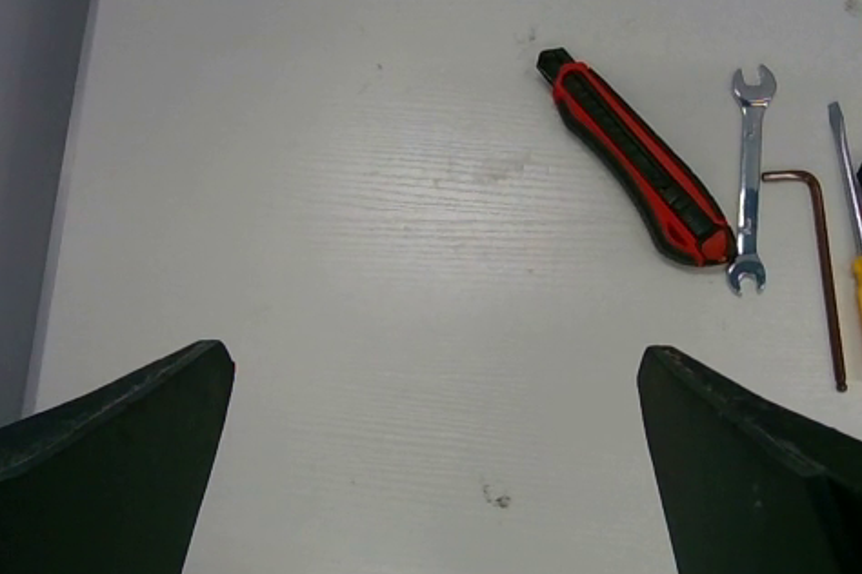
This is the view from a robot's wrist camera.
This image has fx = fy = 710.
Input: If the small wrench @ 753,98 were shoved to the left across the picture, would it head toward the middle or the edge?
1: the edge
2: the middle
Output: 2
Input: Reading the picture downward from its upper edge, which comes last, the small wrench @ 753,98 or the red-and-black utility knife @ 690,229?
1: the red-and-black utility knife
2: the small wrench
Output: 1
Input: Suppose the lens faces north horizontally: is the red-and-black utility knife @ 690,229 more to the east or west of the image centre?
1: east
2: west
Output: 1
Input: Suppose the gripper picks items starting from the bottom of the frame and working up. Which of the red-and-black utility knife @ 690,229 or the small wrench @ 753,98 does it pick second?
1: the red-and-black utility knife
2: the small wrench
Output: 2
Input: Should a stitched panorama frame go on the right or left edge to reveal more space on the side of the gripper opposite the small wrench @ 753,98?
1: right
2: left
Output: 2
Input: If this image were rotated 180 degrees, which side of the gripper would the red-and-black utility knife @ 690,229 be on, left or right?
1: left
2: right
Output: 1
